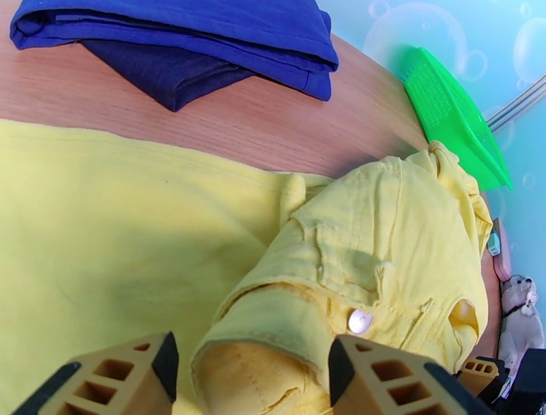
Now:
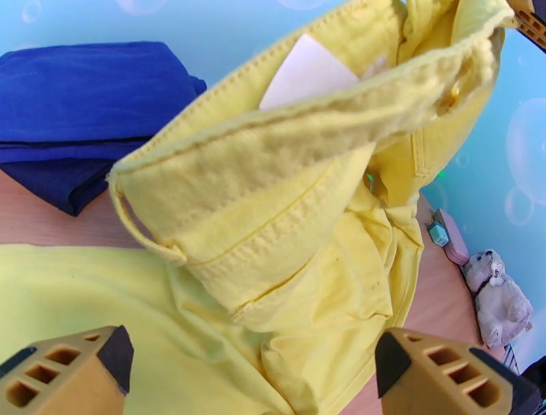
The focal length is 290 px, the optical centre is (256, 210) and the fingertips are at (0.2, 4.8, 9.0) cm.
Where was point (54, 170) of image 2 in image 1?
[159, 55]
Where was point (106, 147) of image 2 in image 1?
[225, 45]
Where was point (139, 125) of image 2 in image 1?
[268, 34]
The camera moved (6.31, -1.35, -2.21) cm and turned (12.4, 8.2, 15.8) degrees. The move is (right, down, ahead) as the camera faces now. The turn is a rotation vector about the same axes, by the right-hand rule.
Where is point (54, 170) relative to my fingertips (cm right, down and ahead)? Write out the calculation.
Same point in image 1: (159, 55)
Lens distortion: too large to triangulate
Depth by eye ~ 22.3 cm
Right of the camera ~ -19.5 cm
Down from the camera ~ -3.9 cm
Offset = (right, down, depth) - fingertips = (-19.5, -3.9, 22.3) - (0.2, 4.8, 9.0) = (-19.7, -8.7, 13.3) cm
Between the fingers? no
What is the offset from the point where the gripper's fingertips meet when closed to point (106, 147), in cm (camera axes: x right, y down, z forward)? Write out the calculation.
Same point in image 1: (225, 45)
Lens distortion: too large to triangulate
Depth by eye ~ 26.4 cm
Right of the camera ~ -15.6 cm
Down from the camera ~ -6.6 cm
Offset = (right, down, depth) - fingertips = (-15.6, -6.6, 26.4) - (0.2, 4.8, 9.0) = (-15.8, -11.4, 17.4) cm
Between the fingers? no
